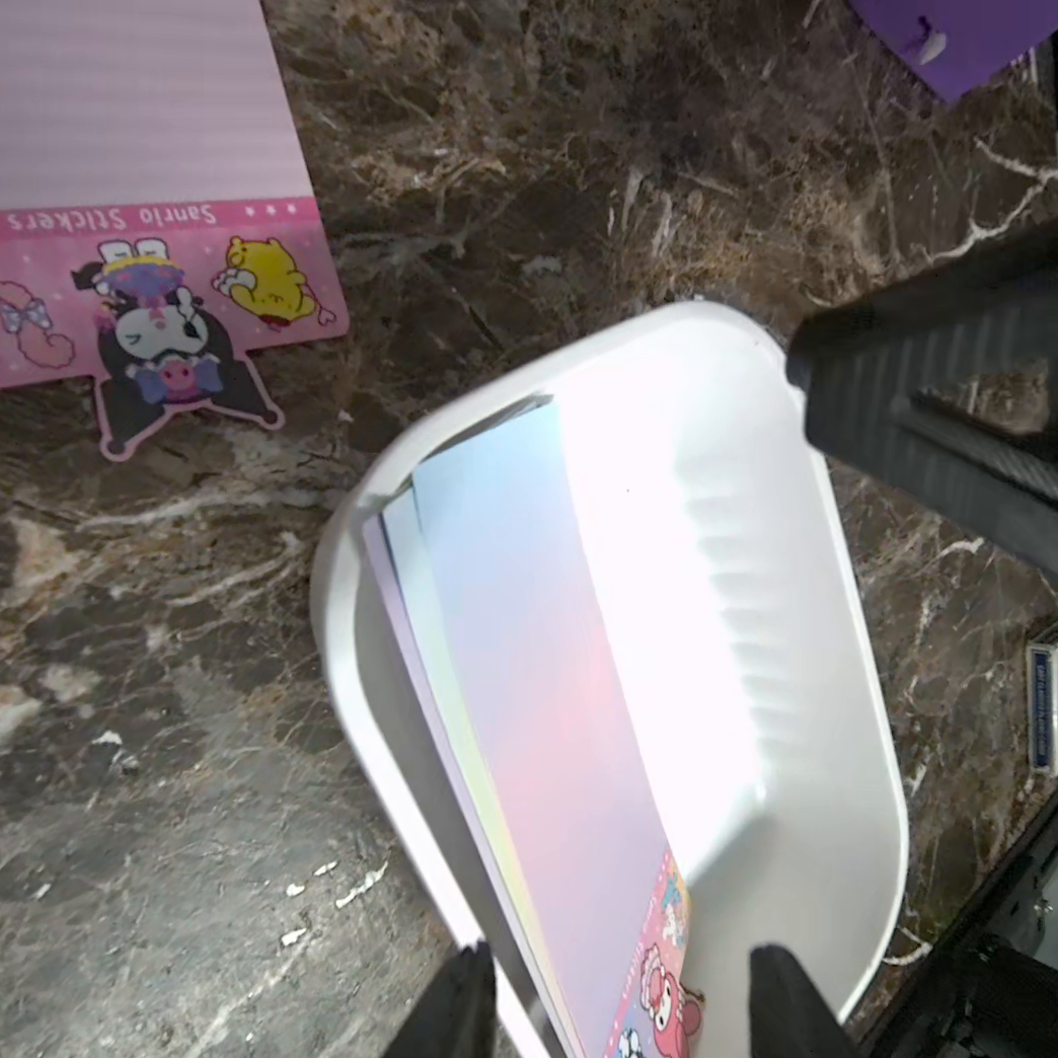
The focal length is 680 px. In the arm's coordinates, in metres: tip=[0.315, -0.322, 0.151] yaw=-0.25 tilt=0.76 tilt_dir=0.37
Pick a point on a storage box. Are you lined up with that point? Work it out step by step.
Storage box: at (723, 576)
Spot straight below the gripper: (420, 824)
Offset right in the image ≈ 0.143 m
Offset up in the image ≈ 0.046 m
Image right, in the arm's axes = (cos(yaw), sin(yaw)) = (cos(-0.25), sin(-0.25)) = (0.969, -0.247)
Image up, in the arm's axes = (-sin(yaw), cos(yaw)) = (0.247, 0.969)
Move = offset right × image right + offset up × image up = 0.143 × (0.969, -0.247) + 0.046 × (0.247, 0.969) = (0.150, 0.009) m
Target = tip + move = (0.315, -0.322) + (0.150, 0.009) = (0.465, -0.313) m
Length of the move = √(0.150² + 0.009²) = 0.150 m
Lined up (within 0.02 m)? 0.150 ≥ 0.02, so no
